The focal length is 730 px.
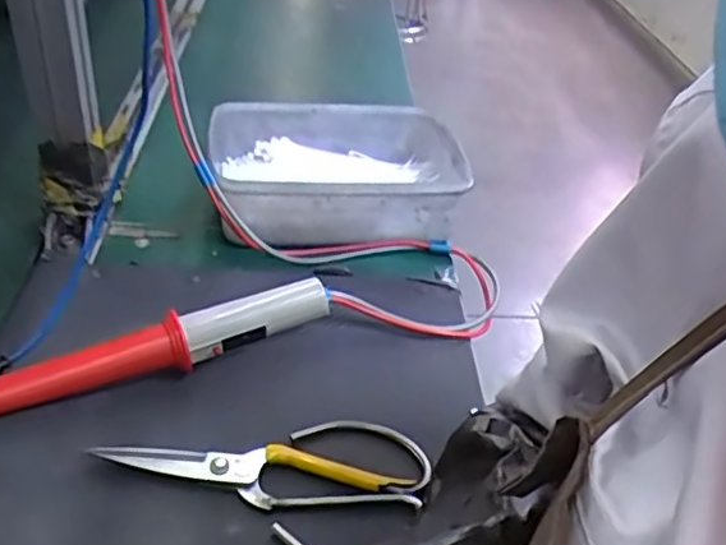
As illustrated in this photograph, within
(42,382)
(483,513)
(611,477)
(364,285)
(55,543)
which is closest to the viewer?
(611,477)

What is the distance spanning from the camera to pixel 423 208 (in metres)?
0.623

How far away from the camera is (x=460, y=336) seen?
562mm

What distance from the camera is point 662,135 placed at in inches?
10.90

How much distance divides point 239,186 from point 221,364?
15.3 cm

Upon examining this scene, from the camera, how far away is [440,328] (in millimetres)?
559

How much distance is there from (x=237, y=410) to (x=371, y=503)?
12.8 cm

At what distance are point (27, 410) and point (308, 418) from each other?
7.28 inches

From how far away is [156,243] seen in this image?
2.034 ft

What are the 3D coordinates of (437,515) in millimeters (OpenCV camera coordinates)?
(34, 110, 330)

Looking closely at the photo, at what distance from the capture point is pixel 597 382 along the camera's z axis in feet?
0.906

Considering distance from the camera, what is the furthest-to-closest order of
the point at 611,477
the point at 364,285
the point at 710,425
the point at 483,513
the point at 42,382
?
the point at 364,285 → the point at 42,382 → the point at 483,513 → the point at 611,477 → the point at 710,425

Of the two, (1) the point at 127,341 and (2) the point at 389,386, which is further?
(2) the point at 389,386

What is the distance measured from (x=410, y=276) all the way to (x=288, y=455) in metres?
0.218

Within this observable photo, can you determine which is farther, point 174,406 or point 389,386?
point 389,386

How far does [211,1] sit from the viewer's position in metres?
1.241

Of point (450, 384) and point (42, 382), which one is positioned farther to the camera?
point (450, 384)

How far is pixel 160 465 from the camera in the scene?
429 millimetres

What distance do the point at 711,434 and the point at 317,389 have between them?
369 millimetres

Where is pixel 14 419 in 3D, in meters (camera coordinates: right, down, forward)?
(-0.215, 0.091, 0.453)

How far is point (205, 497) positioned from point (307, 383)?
12.9cm

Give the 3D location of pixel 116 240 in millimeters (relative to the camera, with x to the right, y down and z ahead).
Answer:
(-207, -27, 618)

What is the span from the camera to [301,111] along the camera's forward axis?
713 mm
